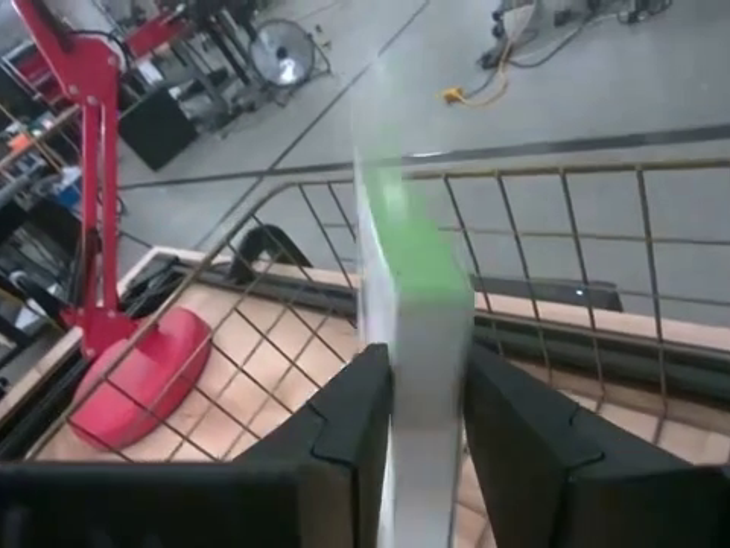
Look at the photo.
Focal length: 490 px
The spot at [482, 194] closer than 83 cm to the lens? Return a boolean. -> False
